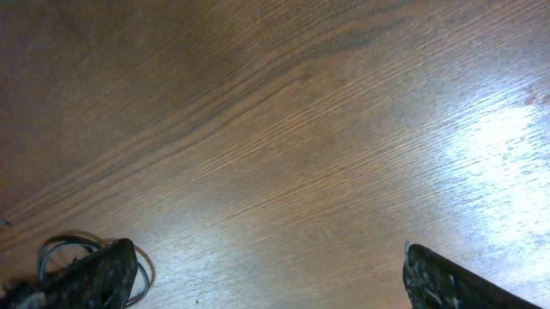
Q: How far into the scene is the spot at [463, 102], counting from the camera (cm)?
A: roughly 18.2 cm
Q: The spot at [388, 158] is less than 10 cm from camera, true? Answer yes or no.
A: no
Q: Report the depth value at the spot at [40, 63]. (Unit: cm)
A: roughly 21.2 cm
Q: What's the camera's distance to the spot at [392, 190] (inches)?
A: roughly 8.4 in
